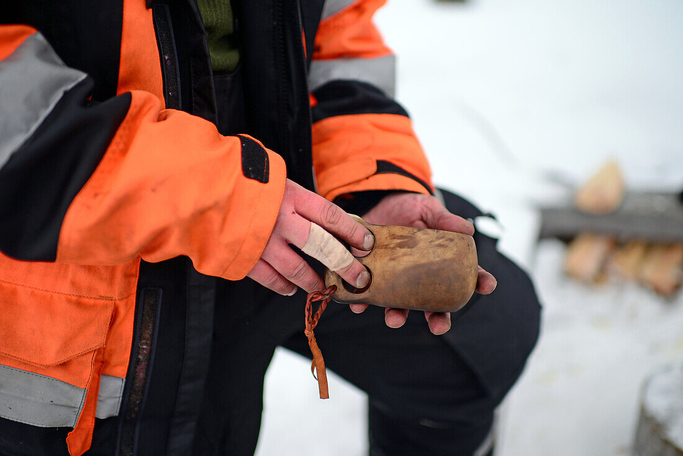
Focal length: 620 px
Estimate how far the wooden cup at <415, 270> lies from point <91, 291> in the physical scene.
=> Roughly 282 mm in a straight line.
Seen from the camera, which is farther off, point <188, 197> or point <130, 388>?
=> point <130, 388>
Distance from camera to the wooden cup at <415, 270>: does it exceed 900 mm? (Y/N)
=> N.
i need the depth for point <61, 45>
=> Its depth is about 511 mm.
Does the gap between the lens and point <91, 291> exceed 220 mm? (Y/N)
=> Y.
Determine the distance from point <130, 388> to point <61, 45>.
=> Around 307 mm.
